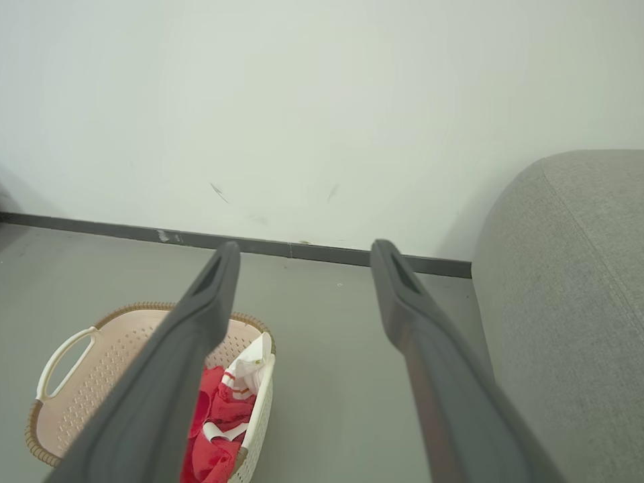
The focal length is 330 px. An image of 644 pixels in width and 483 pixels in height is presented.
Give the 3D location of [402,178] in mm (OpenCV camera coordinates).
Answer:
(139, -110, 593)

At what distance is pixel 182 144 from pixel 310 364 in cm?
48.4

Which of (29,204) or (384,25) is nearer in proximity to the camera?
(384,25)

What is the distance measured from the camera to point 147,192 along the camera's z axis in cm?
72.5

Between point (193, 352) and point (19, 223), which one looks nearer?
point (193, 352)

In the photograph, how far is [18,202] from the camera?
839 millimetres

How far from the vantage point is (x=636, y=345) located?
245mm

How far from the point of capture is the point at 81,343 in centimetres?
58.2

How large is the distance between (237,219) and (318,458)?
484 mm

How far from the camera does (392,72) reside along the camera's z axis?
48.1 cm

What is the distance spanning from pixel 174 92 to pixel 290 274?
430mm

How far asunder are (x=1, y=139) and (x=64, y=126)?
0.746 feet

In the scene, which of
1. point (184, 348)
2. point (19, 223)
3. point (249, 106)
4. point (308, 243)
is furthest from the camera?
point (19, 223)

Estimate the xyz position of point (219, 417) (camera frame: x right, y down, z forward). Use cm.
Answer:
(-11.3, 19.5, 35.2)

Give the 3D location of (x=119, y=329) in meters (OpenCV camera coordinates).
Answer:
(-0.313, 0.137, 0.477)

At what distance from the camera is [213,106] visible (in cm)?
56.2

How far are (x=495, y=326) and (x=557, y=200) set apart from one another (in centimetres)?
17.0

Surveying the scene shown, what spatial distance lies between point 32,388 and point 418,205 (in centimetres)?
76.7

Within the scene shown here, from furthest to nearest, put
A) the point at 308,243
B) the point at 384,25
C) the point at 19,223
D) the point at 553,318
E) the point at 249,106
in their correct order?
1. the point at 19,223
2. the point at 308,243
3. the point at 249,106
4. the point at 384,25
5. the point at 553,318

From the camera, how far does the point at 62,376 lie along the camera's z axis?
0.534 metres

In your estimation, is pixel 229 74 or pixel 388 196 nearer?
pixel 229 74

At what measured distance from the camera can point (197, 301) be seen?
7.9 cm

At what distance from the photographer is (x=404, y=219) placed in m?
0.651
